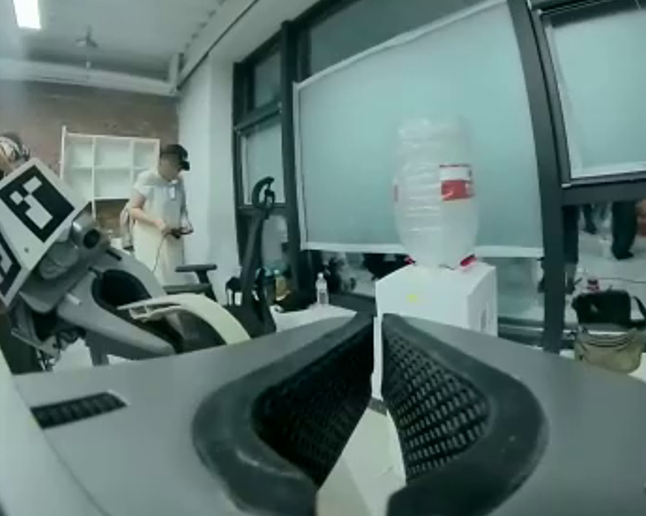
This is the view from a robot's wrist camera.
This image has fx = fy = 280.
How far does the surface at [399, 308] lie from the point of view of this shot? around 837 mm
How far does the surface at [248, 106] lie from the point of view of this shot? around 2540 mm
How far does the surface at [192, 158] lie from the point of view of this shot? around 2805 mm
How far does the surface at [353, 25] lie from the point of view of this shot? around 1450 mm
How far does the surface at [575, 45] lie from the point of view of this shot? around 639 mm
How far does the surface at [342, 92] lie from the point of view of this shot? around 1596 mm
